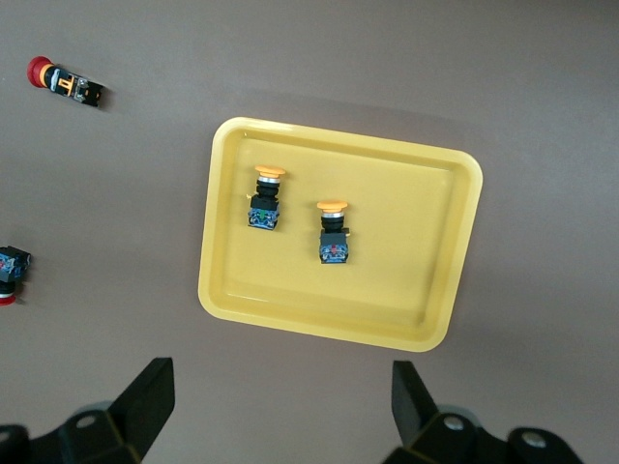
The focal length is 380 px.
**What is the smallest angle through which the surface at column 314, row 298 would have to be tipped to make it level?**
approx. 1°

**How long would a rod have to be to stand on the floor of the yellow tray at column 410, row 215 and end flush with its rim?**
approx. 27 millimeters

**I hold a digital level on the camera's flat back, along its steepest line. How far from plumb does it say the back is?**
approx. 79°

